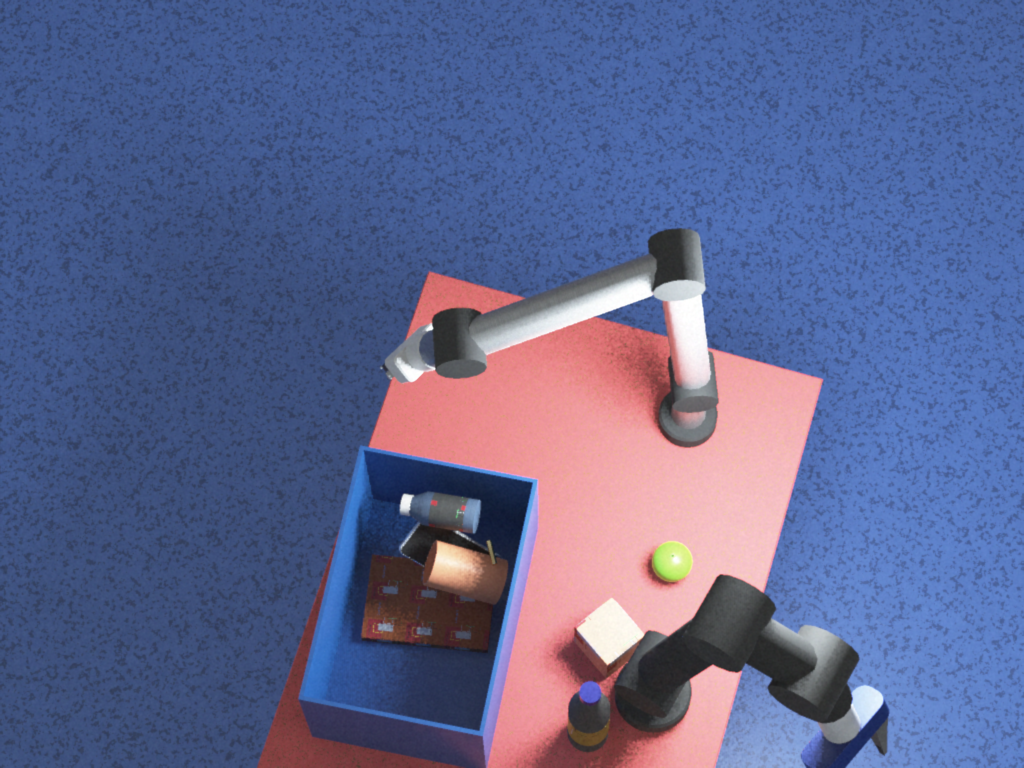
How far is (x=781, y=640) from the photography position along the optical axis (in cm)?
315.0

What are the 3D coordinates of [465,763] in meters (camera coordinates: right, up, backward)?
(-0.067, -0.547, -3.593)

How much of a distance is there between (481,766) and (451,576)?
27.9 centimetres

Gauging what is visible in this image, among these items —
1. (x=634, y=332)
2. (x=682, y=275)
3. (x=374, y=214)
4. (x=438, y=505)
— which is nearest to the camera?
(x=682, y=275)

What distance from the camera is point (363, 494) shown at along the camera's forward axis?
3.66 meters

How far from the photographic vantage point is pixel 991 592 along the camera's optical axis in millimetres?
4486

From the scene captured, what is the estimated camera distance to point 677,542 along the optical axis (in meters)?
3.70

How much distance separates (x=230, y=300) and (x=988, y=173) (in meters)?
1.47

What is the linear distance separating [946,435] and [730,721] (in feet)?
2.23

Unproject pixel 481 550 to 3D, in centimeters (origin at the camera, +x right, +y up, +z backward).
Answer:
(-4.5, -24.4, -365.7)

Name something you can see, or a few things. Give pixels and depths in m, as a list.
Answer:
- mug (464, 572): 3.576 m
- book (421, 610): 3.684 m

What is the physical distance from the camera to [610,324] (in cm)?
387.3

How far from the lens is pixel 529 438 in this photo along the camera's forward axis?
3.81 metres

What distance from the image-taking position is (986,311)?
4.69 metres

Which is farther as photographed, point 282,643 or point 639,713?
point 282,643

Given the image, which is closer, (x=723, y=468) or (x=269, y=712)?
(x=723, y=468)

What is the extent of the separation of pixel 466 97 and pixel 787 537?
3.542 feet

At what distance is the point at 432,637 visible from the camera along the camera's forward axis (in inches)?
144.43
